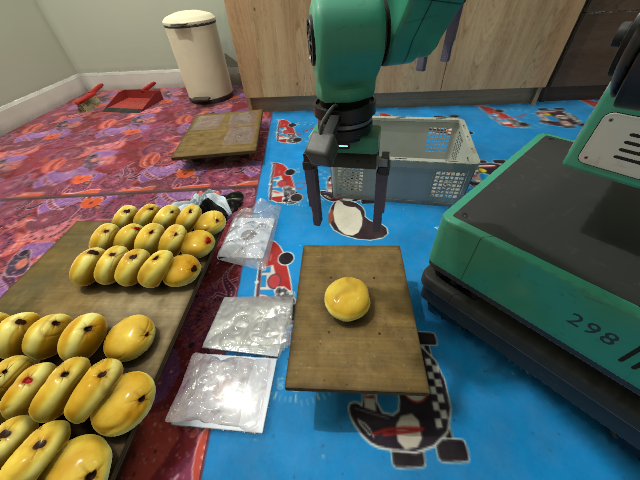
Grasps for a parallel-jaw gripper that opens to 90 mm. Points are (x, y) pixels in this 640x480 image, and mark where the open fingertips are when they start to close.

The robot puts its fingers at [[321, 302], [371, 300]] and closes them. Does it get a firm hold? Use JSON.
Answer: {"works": true}

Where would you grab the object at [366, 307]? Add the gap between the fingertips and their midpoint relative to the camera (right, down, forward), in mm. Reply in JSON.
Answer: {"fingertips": [[320, 302], [373, 303]], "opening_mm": 90, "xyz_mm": [46, 106, 478]}

